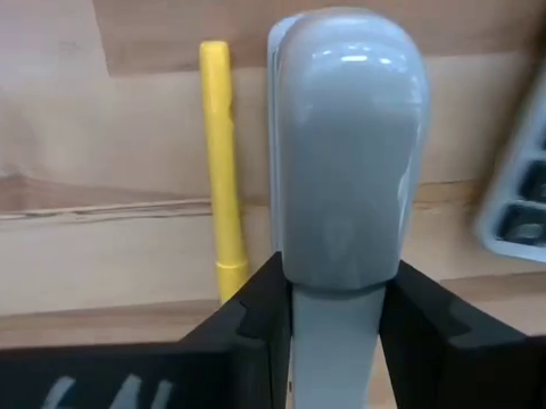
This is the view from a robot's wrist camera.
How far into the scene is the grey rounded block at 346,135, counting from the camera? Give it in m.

about 0.065 m

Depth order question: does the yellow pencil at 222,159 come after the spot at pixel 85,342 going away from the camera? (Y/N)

N

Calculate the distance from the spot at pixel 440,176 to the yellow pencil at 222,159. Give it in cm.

about 8.1 cm

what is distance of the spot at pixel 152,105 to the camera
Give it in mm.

about 126 mm

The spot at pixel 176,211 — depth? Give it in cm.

about 14.0 cm

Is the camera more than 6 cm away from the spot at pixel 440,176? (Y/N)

Y

